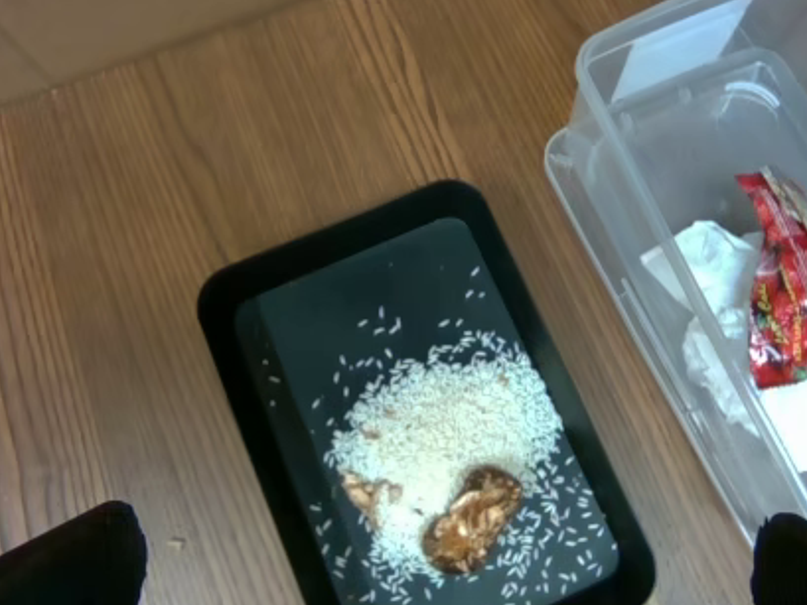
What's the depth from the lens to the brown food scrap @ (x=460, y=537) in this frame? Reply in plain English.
Its depth is about 15.0 inches.

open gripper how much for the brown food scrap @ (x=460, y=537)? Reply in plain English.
I'd put it at 1.3 inches.

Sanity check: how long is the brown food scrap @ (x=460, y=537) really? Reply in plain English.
It measures roughly 2.7 inches.

